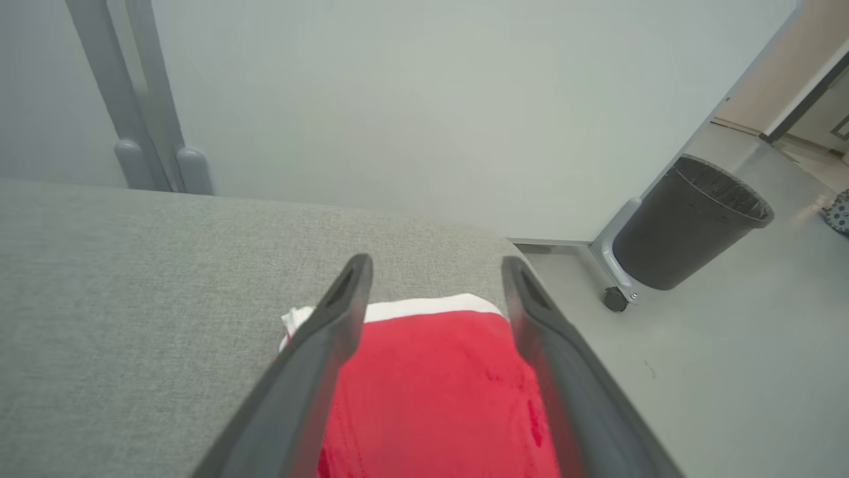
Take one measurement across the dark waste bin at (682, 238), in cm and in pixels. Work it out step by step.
True size ≈ 38.0 cm
Edge pixels: (643, 283), (736, 177)
Size in pixels = sqrt((736 - 643)^2 + (283 - 177)^2) = 141 px
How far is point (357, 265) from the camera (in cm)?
10.0
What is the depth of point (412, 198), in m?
0.68
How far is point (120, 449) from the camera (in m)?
0.15
